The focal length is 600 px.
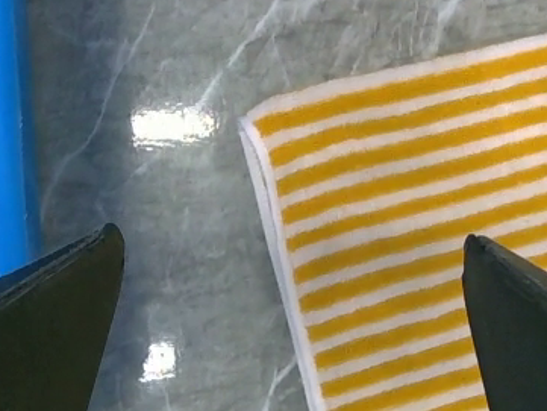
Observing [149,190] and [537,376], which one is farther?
[149,190]

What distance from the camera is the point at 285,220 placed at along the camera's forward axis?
309 mm

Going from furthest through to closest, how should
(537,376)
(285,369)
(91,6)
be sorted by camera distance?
(285,369) > (91,6) > (537,376)

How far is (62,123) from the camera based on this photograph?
0.305 metres

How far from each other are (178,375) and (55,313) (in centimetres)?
21.3

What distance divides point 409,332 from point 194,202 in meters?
0.133

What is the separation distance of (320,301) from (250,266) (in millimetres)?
41

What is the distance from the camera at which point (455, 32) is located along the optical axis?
1.046 feet

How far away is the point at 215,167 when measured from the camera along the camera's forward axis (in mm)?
313

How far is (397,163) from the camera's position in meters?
0.310

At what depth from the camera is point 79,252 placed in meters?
0.129

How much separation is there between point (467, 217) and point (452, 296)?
0.142 ft

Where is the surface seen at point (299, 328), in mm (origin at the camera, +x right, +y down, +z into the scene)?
(14, 64, 313)

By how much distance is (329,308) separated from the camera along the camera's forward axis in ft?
1.026

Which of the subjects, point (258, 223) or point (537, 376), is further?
point (258, 223)

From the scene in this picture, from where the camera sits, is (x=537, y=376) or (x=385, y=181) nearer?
(x=537, y=376)

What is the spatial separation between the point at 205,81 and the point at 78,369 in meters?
0.206

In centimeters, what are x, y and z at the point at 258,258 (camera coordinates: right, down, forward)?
(-0.8, 2.8, 31.8)

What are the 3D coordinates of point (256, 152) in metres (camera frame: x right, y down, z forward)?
(-0.008, -0.027, 0.305)

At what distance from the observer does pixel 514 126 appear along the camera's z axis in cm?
31.4

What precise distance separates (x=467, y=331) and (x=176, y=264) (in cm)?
16.0

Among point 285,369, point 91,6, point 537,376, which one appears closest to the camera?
point 537,376

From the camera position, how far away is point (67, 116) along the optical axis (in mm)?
304
